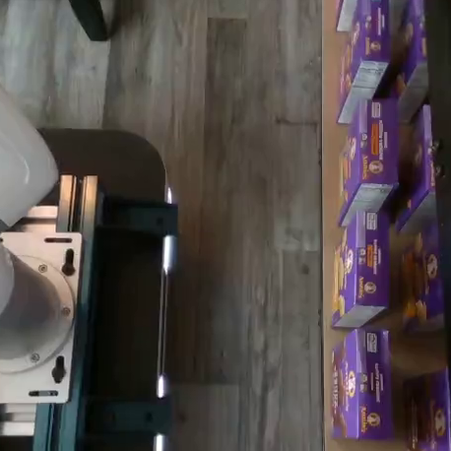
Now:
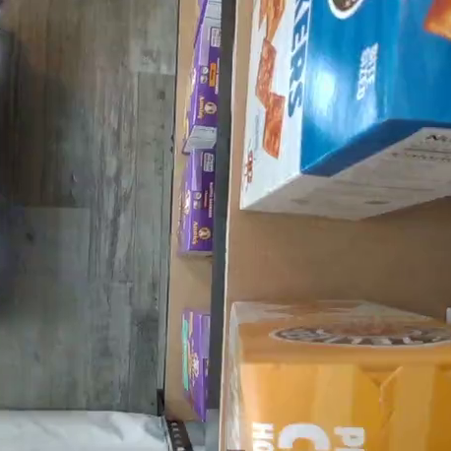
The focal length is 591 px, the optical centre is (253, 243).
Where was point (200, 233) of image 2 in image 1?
[369, 419]
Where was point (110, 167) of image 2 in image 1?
[258, 342]
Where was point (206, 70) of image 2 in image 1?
[363, 252]
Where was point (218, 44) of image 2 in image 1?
[373, 227]
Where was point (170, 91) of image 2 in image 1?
[315, 266]
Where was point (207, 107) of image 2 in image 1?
[367, 287]
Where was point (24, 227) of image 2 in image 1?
[176, 407]
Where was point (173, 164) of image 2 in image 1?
[322, 339]
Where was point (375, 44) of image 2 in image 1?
out of view
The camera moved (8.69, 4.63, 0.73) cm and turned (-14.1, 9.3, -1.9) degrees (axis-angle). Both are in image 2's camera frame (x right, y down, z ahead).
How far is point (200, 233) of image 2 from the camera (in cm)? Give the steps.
Same point in image 1: (369, 419)
Lens distortion: small
Corrected for the turn = (369, 419) rotated by (14.1, -9.3, 1.9) degrees = (265, 269)
Parallax in x = 265 − 200 = 65 px
Pixels from centre = 265 − 253 = 12 px
Depth = (focal length × move right − pixels from centre × move ahead) ÷ parallax = (591 × 8.69 − 12 × 0.73) ÷ 65 = (5135.79 − 8.76) ÷ 65 = 5127.03 ÷ 65 = 78.9 cm
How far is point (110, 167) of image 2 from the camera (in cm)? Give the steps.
Same point in image 1: (258, 342)
Lens distortion: small
Corrected for the turn = (258, 342) rotated by (14.1, -9.3, 1.9) degrees = (160, 194)
Parallax in x = 160 − 110 = 50 px
Pixels from centre = 160 − 253 = -93 px
Depth = (focal length × move right − pixels from centre × move ahead) ÷ parallax = (591 × 8.69 − (-93) × 0.73) ÷ 50 = (5135.79 − (-67.89)) ÷ 50 = 5203.68 ÷ 50 = 104.1 cm
